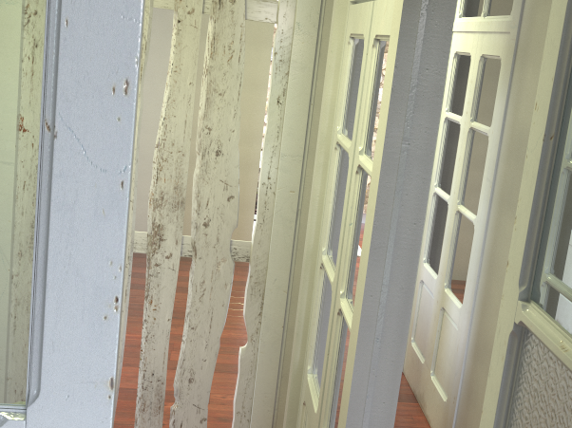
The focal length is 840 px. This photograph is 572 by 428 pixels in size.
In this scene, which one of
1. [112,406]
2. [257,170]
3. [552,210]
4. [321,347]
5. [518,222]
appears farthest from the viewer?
[257,170]

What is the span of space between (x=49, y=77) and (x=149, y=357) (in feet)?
10.4

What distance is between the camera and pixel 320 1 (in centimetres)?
338

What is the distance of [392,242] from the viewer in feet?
6.30

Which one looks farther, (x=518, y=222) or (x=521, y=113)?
(x=521, y=113)

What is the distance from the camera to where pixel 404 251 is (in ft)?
6.33

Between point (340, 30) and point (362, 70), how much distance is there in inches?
21.2

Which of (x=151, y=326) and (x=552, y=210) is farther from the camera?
(x=151, y=326)

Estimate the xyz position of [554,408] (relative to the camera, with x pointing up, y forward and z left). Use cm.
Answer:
(-25, 107, -35)

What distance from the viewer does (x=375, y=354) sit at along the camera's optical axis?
1.98 metres

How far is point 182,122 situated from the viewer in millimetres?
3496

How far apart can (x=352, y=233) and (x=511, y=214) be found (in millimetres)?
1290

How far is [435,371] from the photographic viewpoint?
4494 millimetres

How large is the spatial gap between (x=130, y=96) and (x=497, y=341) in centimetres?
81

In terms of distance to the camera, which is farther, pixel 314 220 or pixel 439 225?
pixel 439 225

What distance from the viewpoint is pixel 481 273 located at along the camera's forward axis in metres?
3.85

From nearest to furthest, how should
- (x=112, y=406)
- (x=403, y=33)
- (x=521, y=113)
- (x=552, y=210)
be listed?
(x=112, y=406), (x=552, y=210), (x=403, y=33), (x=521, y=113)

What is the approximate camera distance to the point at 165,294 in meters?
3.65

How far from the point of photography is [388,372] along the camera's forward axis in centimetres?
199

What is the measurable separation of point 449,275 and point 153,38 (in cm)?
354

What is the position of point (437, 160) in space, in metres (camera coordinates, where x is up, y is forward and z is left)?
(0.31, 4.82, -0.88)

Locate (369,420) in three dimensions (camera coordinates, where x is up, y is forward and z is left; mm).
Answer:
(-499, 2015, -201)

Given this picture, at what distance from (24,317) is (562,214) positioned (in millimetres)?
712
